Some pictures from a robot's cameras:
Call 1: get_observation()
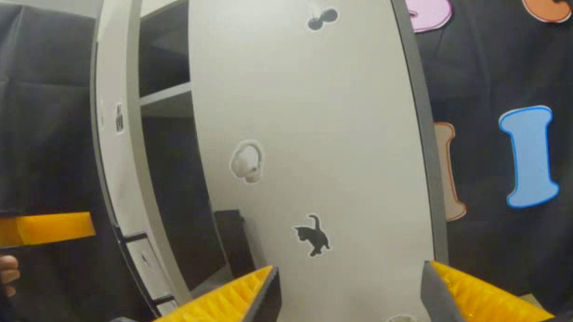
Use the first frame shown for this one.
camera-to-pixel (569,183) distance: 0.478 metres.
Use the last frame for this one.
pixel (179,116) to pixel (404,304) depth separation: 0.353 metres.
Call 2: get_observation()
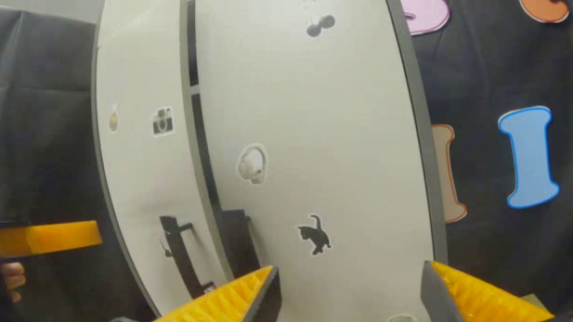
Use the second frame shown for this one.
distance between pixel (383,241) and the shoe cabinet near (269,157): 0.179 metres.
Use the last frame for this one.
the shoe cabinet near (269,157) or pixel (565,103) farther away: Pixel (565,103).
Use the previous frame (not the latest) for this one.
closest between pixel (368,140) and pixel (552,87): Pixel (368,140).
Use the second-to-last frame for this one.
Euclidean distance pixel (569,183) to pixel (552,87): 0.283 metres.
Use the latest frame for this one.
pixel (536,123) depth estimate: 0.522 metres.
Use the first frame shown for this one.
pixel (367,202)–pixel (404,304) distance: 0.168 metres.
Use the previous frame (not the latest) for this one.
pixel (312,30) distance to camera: 0.324 metres.
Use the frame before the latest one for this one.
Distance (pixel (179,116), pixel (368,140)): 0.511 metres.
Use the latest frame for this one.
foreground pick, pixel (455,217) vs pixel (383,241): Pixel (383,241).
